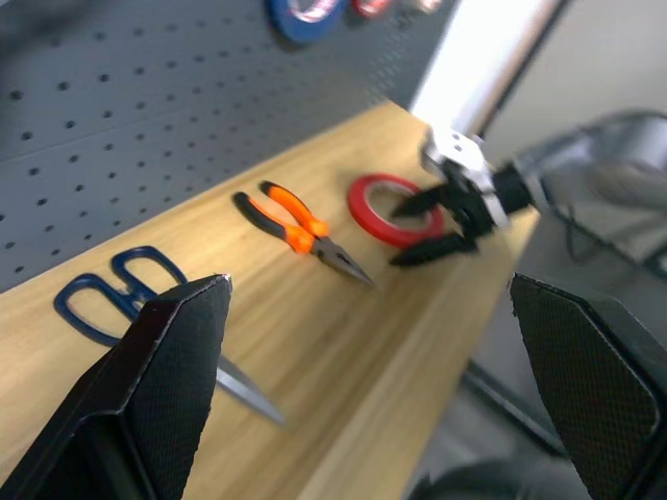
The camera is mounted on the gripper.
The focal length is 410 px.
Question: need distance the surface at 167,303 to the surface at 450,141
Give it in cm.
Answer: 32.2 cm.

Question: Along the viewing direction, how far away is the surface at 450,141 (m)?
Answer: 0.352 m.

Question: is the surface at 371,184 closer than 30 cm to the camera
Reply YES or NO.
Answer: NO.

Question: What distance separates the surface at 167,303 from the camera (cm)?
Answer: 7.8 cm.

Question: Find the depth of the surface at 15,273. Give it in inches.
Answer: 11.0 in.

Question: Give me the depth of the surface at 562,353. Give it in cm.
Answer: 8.0 cm.

